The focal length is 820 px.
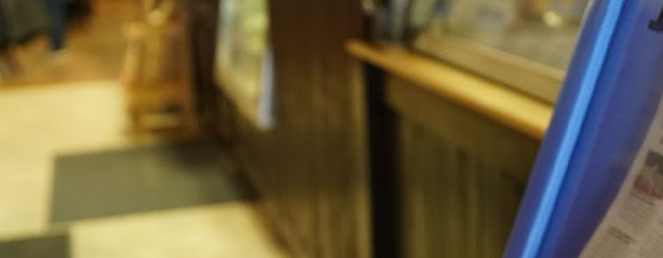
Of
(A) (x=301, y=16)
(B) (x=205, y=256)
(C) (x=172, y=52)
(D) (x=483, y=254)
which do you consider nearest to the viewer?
(D) (x=483, y=254)

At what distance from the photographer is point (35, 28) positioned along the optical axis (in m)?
7.11

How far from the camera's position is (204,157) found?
15.2 ft

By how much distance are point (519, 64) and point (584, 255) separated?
0.74m

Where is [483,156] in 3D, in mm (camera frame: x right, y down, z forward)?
(293, 54, 1556)

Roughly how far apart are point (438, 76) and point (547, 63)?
284 mm

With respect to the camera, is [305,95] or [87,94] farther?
[87,94]

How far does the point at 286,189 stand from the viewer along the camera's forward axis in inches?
122

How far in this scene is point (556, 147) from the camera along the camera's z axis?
0.88 metres

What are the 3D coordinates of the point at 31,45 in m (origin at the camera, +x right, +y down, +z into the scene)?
(-2.89, -0.83, 8.48)

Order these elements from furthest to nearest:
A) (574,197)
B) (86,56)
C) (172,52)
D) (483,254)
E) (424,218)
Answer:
1. (86,56)
2. (172,52)
3. (424,218)
4. (483,254)
5. (574,197)

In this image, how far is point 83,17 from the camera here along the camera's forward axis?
10.2 meters

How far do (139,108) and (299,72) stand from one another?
7.99 feet

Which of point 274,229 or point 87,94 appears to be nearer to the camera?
point 274,229

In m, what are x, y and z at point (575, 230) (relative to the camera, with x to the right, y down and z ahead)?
(0.27, 0.11, 0.87)

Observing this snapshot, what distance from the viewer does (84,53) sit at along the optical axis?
26.5ft

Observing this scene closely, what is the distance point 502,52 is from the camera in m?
1.64

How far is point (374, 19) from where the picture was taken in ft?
6.81

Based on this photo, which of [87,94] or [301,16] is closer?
[301,16]

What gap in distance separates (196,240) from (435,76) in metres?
2.02

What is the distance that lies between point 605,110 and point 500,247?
734 mm

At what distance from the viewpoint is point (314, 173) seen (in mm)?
2680

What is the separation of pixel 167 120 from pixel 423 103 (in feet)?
11.6
